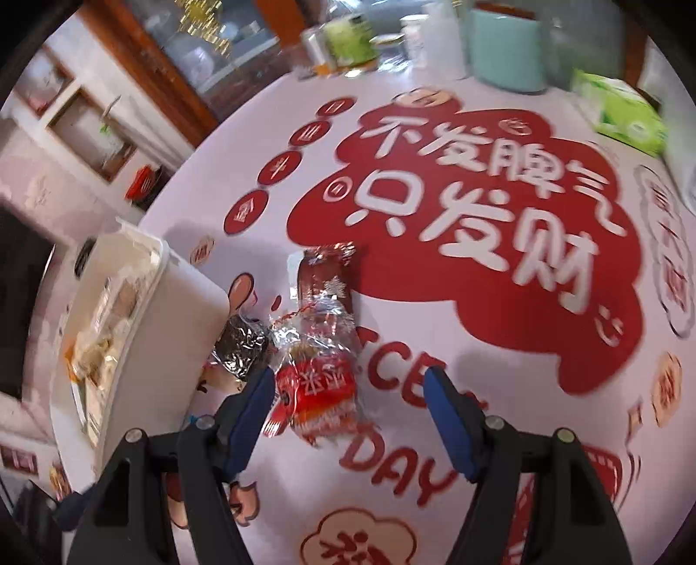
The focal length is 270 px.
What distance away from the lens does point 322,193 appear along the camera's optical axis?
237mm

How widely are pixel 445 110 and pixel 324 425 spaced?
1.105 ft

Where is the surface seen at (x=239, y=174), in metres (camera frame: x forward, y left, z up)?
(0.302, 0.145, 0.164)

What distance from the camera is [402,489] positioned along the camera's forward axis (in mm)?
129

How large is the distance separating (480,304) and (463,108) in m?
0.250

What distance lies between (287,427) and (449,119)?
1.101 ft

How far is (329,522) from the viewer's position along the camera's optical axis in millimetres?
130

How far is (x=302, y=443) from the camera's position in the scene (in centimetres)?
15.7

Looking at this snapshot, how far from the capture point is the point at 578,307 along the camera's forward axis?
0.132 m

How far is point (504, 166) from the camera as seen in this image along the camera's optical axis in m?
0.190

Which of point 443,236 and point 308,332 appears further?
point 443,236

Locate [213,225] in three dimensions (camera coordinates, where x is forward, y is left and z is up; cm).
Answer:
(27.5, 15.9, 8.6)

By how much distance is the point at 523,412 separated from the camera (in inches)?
4.88

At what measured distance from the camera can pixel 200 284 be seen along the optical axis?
0.176 m

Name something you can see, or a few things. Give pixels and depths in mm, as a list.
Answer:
- bench [435, 304]: 167 mm
- dark foil-wrapped snack [242, 348]: 181 mm
- brown-red bar [324, 278]: 176 mm
- red packet [318, 400]: 134 mm

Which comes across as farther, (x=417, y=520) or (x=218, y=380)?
(x=218, y=380)

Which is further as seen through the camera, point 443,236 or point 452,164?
point 452,164

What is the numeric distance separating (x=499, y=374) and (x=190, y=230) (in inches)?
14.20
